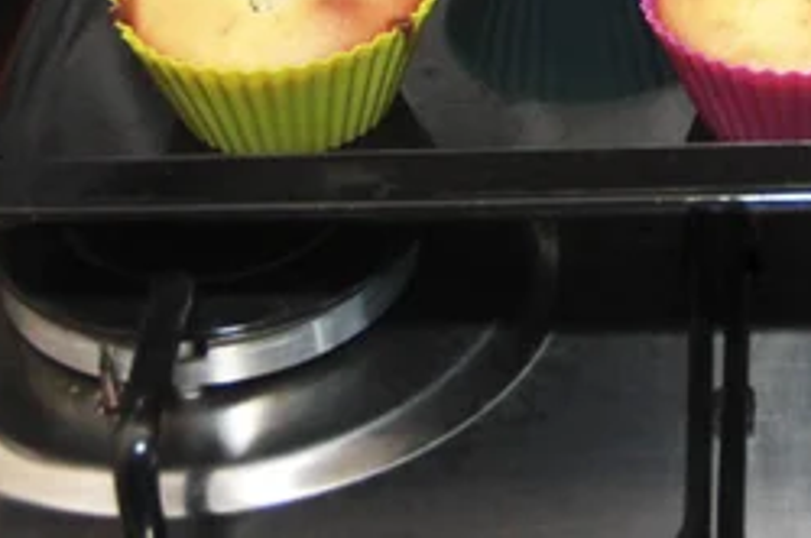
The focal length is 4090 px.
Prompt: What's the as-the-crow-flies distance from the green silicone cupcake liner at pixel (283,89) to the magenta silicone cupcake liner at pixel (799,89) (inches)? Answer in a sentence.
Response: The distance is about 4.3 in.

